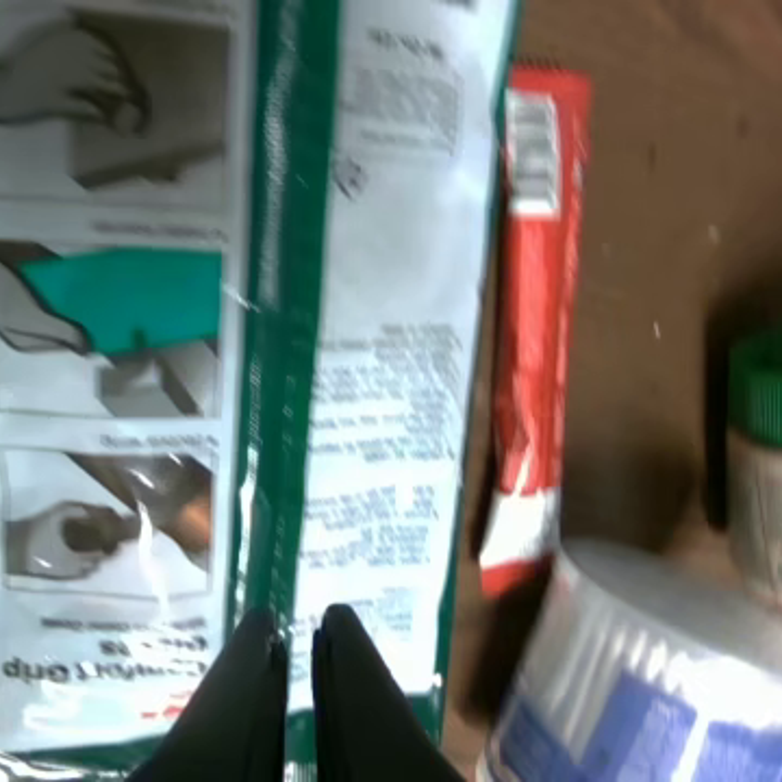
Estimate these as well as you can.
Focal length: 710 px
**Question:** If a card slides sideways across the lens and the red wrapper is still visible after the green-and-white package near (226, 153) is hidden, which side did the card come from, left or right?
**Answer:** left

**Question:** Slicing the image top to bottom at a point between the red wrapper and the green-and-white package, would the red wrapper be in the left or right half?
**Answer:** right

